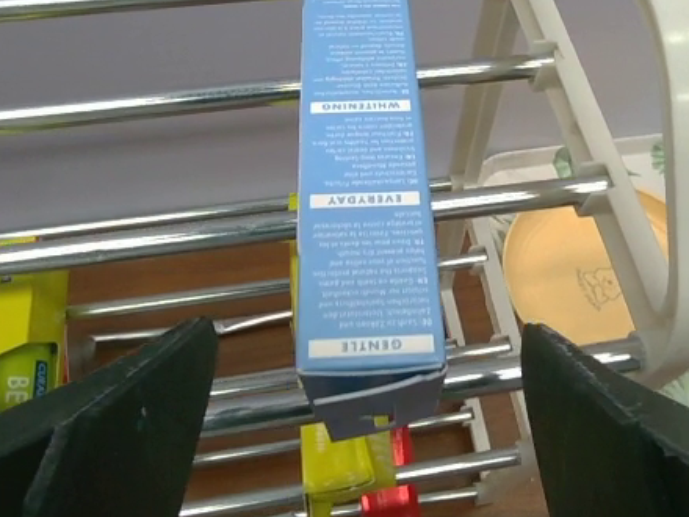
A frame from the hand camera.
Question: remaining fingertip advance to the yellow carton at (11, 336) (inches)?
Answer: 3.2 inches.

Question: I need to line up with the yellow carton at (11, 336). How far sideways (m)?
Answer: Left by 0.181 metres.

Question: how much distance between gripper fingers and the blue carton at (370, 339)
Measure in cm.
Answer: 1.7 centimetres.

